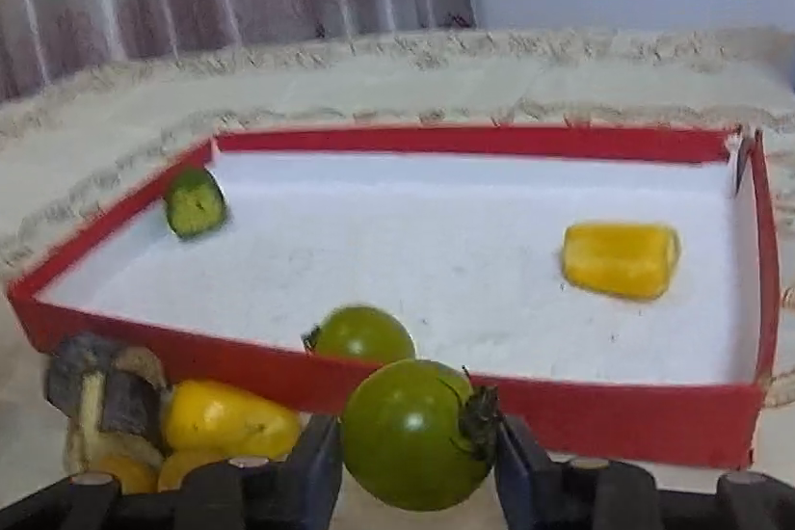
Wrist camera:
Seen through the back of a slide of this image, which side holds the yellow fruit at 622,259, left or right?

left

Judging sizes from this photo as if everything were the same distance away, would you underestimate or overestimate the size of the yellow fruit at 622,259 relative to the green tomato at 419,434?

underestimate

In pixel coordinates where y counts downward from the top row, which of the green tomato at 419,434 or the yellow fruit at 622,259 has the larger y value?

the green tomato

Which direction should the yellow fruit at 622,259 be nudged, right or left, to bring it sideways toward the green tomato at 419,434 in the picture?

left

Comparing closeness to the camera, which of these claims is a mistake: the green tomato at 419,434 is nearer or the yellow fruit at 622,259 is nearer?

the yellow fruit is nearer

